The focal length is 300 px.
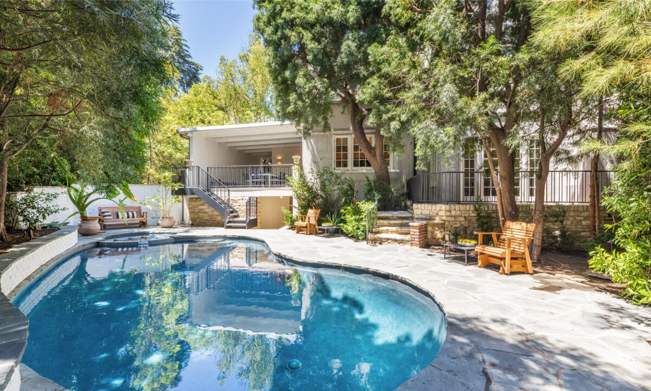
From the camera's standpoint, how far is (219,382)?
327 centimetres

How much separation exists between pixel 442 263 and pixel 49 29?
7610 mm

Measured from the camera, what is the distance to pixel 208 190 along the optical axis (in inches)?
555

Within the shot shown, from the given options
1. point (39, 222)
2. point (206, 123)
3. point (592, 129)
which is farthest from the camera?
point (206, 123)

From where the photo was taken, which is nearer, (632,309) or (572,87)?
(632,309)

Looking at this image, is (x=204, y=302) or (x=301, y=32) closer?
(x=204, y=302)

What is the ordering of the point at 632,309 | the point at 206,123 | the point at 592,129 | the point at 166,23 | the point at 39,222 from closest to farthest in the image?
1. the point at 166,23
2. the point at 632,309
3. the point at 592,129
4. the point at 39,222
5. the point at 206,123

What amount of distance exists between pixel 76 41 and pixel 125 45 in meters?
0.61

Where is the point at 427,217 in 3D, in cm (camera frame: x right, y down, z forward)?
(312, 67, 909)

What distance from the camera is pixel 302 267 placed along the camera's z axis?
7.13 m

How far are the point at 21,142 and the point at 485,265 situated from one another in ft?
33.2

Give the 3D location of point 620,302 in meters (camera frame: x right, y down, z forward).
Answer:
(4.30, 1.55, 4.34)

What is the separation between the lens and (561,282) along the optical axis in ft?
17.3

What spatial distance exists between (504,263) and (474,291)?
156cm

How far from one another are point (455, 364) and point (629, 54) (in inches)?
173

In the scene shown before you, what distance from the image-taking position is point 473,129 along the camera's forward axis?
21.3 ft

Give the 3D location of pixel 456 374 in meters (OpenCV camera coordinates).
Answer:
(1.16, 1.58, 2.63)

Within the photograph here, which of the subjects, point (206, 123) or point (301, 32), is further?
point (206, 123)

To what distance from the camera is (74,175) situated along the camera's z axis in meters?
10.7

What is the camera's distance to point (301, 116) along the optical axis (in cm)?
1012

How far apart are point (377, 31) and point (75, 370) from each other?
975 cm

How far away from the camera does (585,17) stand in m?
4.02

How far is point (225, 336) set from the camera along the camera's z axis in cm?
424
